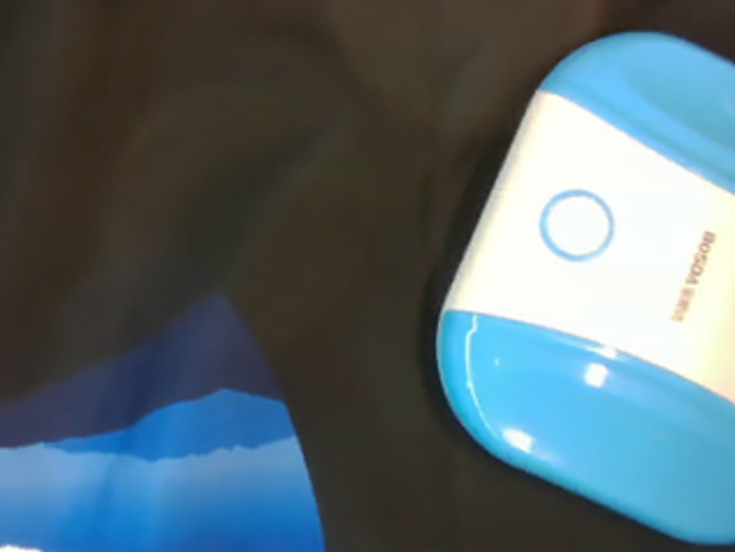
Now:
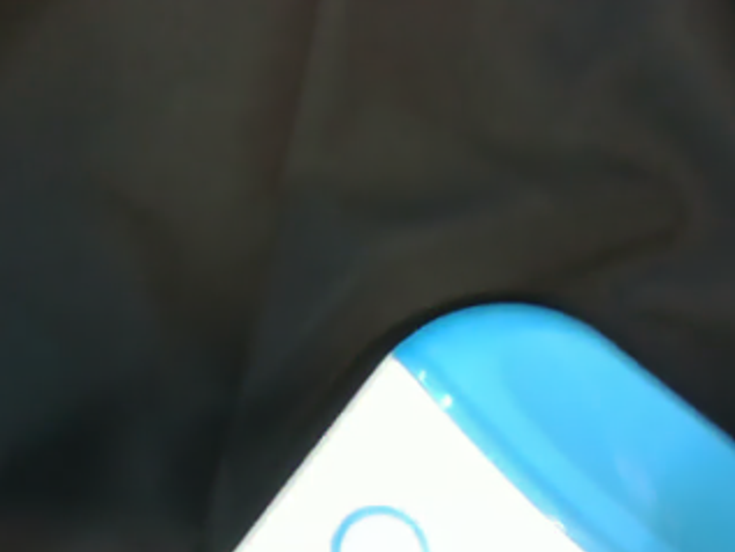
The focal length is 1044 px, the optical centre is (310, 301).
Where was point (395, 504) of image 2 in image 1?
[582, 187]
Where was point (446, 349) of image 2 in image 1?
[584, 74]
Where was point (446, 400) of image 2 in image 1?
[597, 107]
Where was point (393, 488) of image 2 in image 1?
[575, 178]
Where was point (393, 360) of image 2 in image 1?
[544, 91]
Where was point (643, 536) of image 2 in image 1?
out of view
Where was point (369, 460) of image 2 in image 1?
[553, 163]
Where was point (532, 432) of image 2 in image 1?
[663, 115]
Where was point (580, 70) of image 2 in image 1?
out of view
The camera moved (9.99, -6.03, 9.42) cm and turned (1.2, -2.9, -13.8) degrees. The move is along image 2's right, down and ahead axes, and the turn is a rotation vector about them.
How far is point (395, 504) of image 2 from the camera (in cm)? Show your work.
Match in image 1: (582, 187)
Lens distortion: small
Corrected for the turn = (582, 187) rotated by (-1.2, 2.9, 13.8) degrees = (655, 283)
Disparity in x = 655 - 395 = 260 px
Pixels from centre = 655 - 310 = 345 px
Depth = (focal length × move right - pixels from centre × move ahead) / disparity = (1044 × 9.99 - 345 × 9.42) / 260 = (10429.56 - 3249.9) / 260 = 7179.66 / 260 = 27.6 cm
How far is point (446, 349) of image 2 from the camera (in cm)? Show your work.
Match in image 1: (584, 74)
Lens distortion: small
Corrected for the turn = (584, 74) rotated by (-1.2, 2.9, 13.8) degrees = (684, 172)
Disparity in x = 684 - 446 = 238 px
Pixels from centre = 684 - 310 = 374 px
Depth = (focal length × move right - pixels from centre × move ahead) / disparity = (1044 × 9.99 - 374 × 9.42) / 238 = (10429.56 - 3523.08) / 238 = 6906.48 / 238 = 29.0 cm
